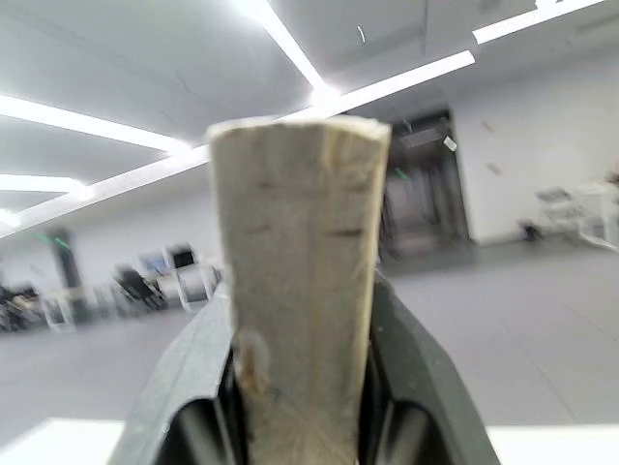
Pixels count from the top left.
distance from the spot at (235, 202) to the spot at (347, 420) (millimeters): 51
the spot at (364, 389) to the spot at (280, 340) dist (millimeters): 20
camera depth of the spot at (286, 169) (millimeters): 54
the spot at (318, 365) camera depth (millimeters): 61
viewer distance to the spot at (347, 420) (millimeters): 63
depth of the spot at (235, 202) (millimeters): 56
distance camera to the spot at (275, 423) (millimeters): 63
